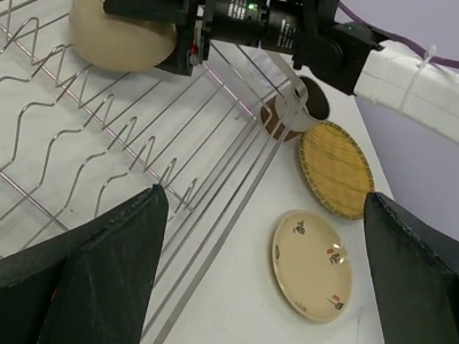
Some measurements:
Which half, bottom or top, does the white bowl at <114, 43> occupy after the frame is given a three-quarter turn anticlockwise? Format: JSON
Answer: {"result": "top"}
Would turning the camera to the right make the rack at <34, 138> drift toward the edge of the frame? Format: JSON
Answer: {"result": "yes"}
